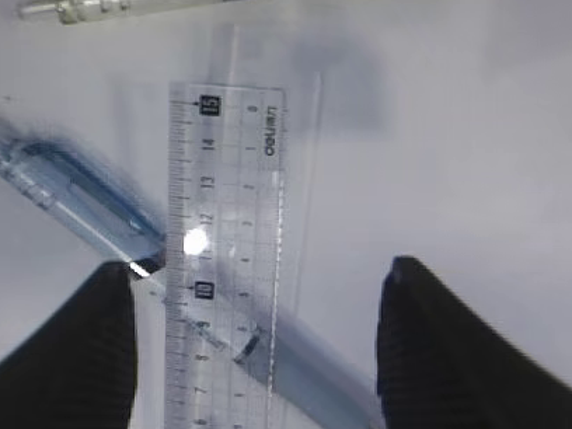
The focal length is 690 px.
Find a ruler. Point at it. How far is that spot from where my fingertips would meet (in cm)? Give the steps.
Where the fingertips would meet: at (251, 278), depth: about 12.1 cm
Ruler: at (226, 129), depth: about 16.9 cm
Ahead = object depth - fingertip depth = 16.9 - 12.1 = 4.8 cm
Right of the fingertips: about -0.7 cm
Down from the fingertips: about -2.7 cm
Straight-line distance = sqrt(ahead^2 + right^2 + down^2) = sqrt(4.8^2 + (-0.7)^2 + (-2.7)^2) = 5.6 cm
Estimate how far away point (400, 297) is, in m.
0.10
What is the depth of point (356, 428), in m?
0.19
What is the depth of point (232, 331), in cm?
18.6
